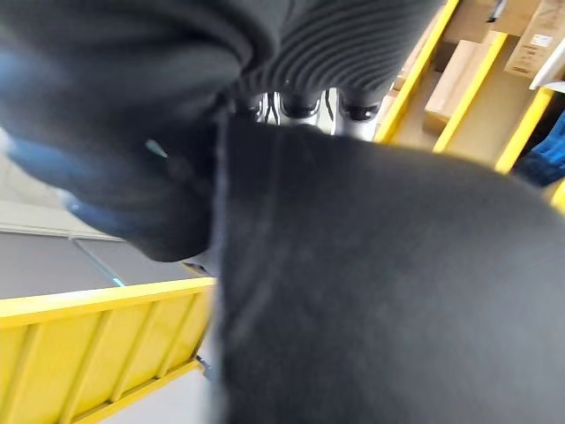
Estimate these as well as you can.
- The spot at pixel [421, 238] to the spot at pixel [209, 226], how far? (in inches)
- roughly 1.7 in
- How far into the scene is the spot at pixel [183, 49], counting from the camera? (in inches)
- roughly 1.4 in
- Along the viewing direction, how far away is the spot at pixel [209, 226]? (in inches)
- roughly 2.4 in
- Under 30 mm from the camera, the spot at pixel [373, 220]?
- no
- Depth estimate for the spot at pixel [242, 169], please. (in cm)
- roughly 5.4 cm
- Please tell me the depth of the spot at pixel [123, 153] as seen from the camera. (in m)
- roughly 0.044 m
